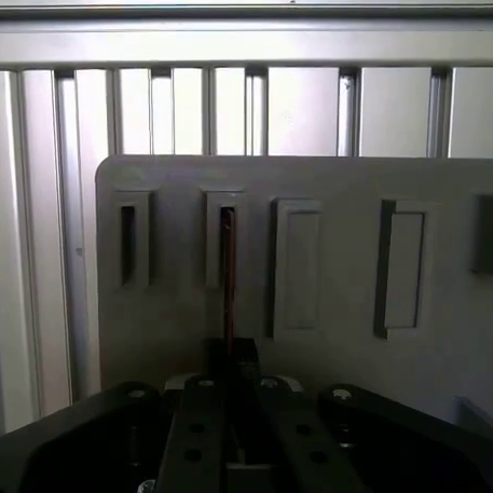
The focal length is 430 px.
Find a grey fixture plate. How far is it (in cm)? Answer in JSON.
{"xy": [414, 328], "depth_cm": 17.5}
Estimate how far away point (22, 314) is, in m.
0.19
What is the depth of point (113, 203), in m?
0.15
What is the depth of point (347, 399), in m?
0.12
